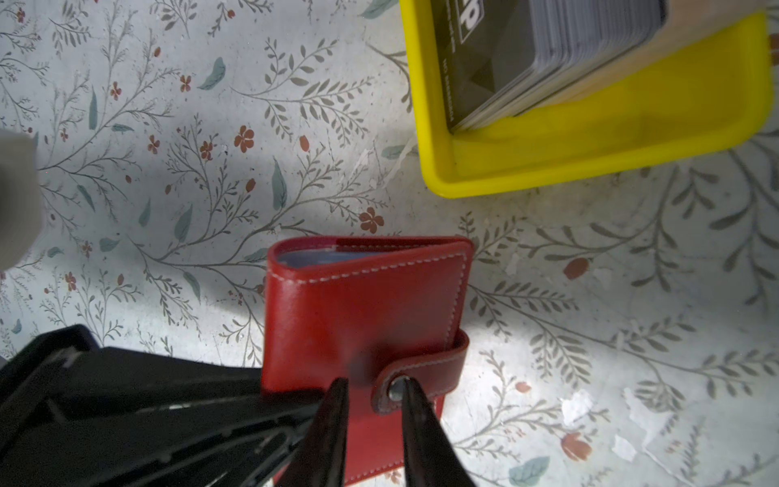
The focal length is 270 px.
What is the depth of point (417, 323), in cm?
9.7
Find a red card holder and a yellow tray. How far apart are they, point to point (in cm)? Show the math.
Red card holder: pixel (363, 317), depth ≈ 8.8 cm
Yellow tray: pixel (691, 105), depth ≈ 10.5 cm
Offset in the image plane ≈ 14.4 cm
Depth offset = 10.5 - 8.8 = 1.7 cm
Distance = sqrt(offset in the image plane^2 + depth offset^2) = sqrt(14.4^2 + 1.7^2) = 14.5 cm
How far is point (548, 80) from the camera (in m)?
0.09
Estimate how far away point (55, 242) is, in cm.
27.7
